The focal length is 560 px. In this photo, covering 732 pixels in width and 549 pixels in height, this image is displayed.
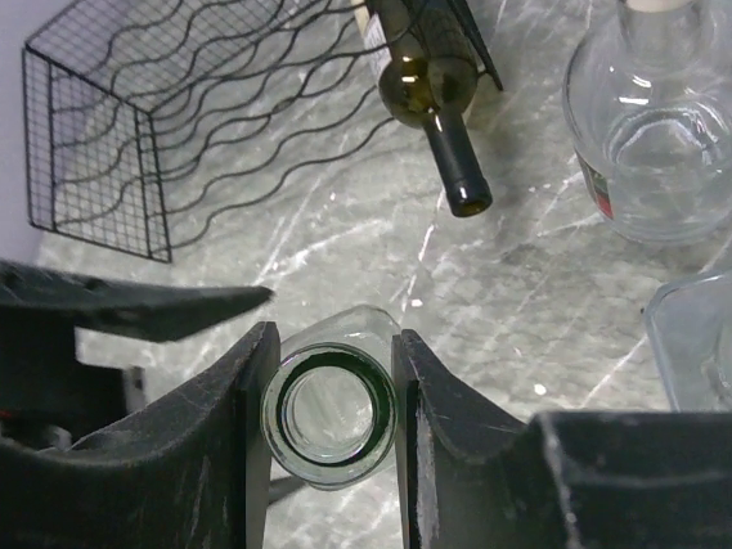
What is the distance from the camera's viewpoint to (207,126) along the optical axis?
0.594 metres

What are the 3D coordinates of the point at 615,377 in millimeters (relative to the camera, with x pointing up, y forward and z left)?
(-67, 364, -162)

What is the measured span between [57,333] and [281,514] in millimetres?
277

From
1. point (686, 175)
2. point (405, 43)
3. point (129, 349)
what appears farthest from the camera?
point (129, 349)

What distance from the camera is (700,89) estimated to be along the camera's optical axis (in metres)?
0.234

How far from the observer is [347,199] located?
49.1 centimetres

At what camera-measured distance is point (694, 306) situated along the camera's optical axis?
7.16 inches

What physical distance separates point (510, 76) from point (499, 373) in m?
0.234

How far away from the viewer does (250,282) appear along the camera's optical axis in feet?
1.714

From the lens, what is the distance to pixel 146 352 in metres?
0.565

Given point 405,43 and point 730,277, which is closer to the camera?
point 730,277

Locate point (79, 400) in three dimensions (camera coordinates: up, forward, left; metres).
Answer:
(-0.056, 0.248, 0.129)

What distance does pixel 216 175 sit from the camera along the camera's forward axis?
57.3 cm

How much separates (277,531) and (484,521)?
1.490 feet

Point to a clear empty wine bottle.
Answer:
[331,410]

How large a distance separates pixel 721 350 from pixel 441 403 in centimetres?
12.2

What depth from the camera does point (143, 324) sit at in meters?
0.265

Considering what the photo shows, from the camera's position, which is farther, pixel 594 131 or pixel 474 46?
pixel 474 46
